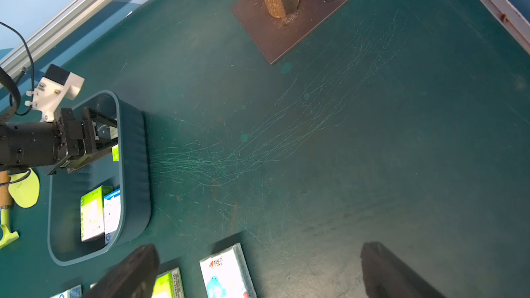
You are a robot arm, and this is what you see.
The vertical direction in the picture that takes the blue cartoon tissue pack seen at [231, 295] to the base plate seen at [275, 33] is up.
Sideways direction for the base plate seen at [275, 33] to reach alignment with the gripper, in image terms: left.
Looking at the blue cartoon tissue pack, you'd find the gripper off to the right in this shot.
